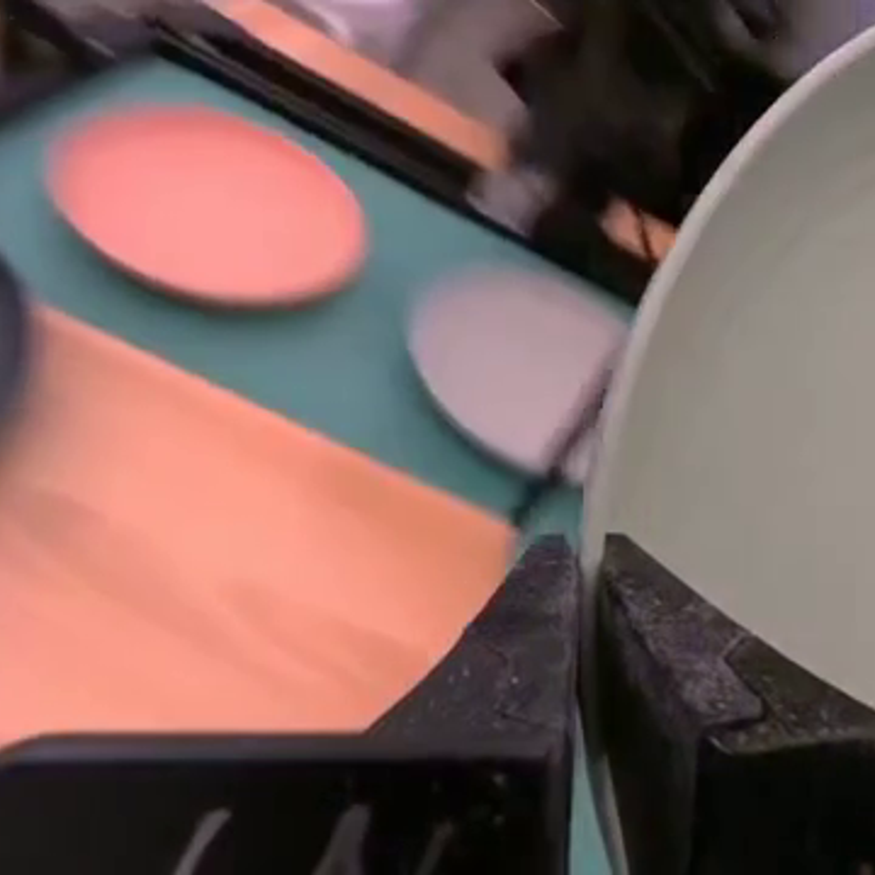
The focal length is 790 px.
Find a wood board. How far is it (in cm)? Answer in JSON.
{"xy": [178, 572], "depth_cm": 32.9}
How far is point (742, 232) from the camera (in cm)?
12.1
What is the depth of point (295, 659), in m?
0.326
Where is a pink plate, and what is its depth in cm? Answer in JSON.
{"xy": [190, 193], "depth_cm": 51.8}
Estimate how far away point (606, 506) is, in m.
0.108
